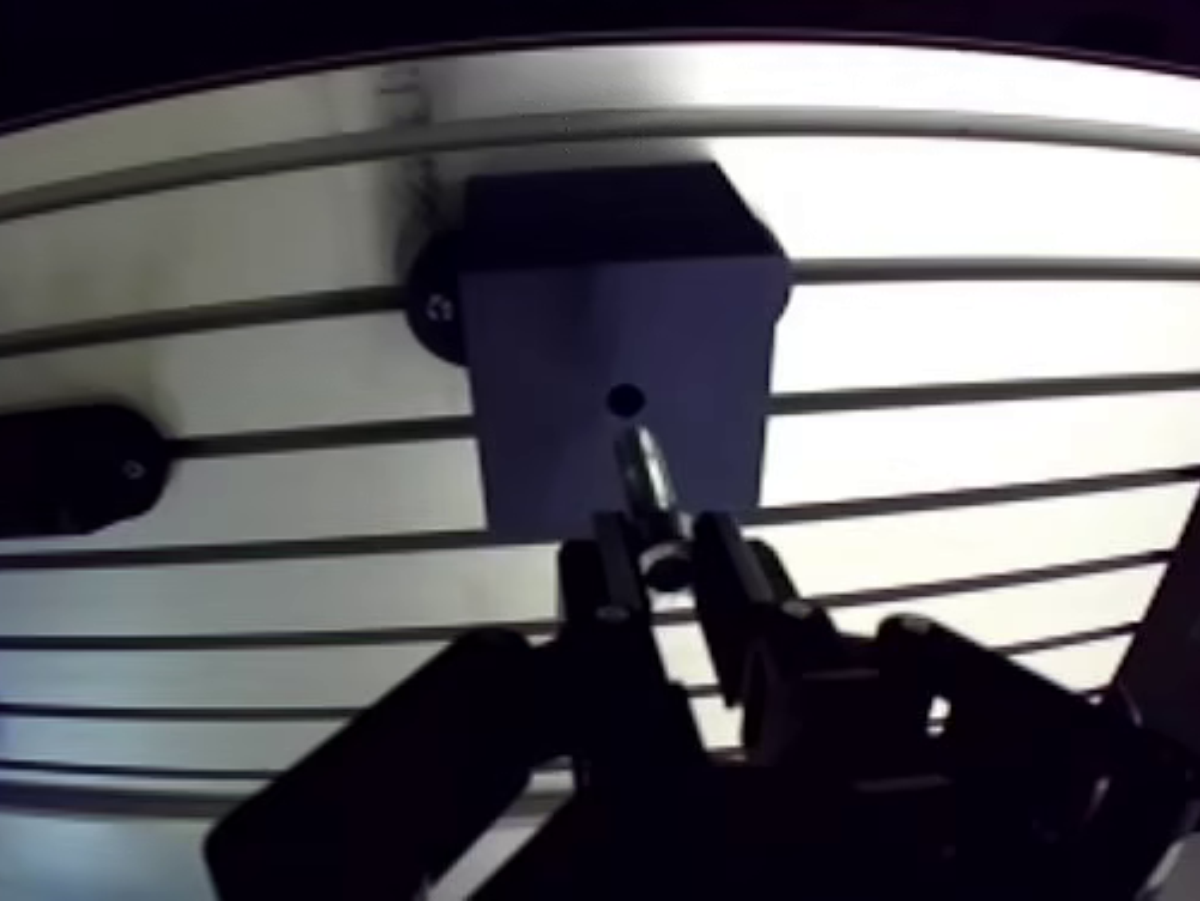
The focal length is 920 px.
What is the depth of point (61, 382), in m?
0.30
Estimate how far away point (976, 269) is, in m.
0.28
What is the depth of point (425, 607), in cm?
36.2
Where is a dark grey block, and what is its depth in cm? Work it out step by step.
Pixel: (616, 288)
Opposite edges: (470, 360), (769, 342)
Size in pixels = √((769 − 470)² + (360 − 342)²) = 300 px
Actual size ≈ 7.2 cm
Distance from the camera = focal length × actual size / size in pixels = 920 × 7.2 / 300 = 22.1 cm
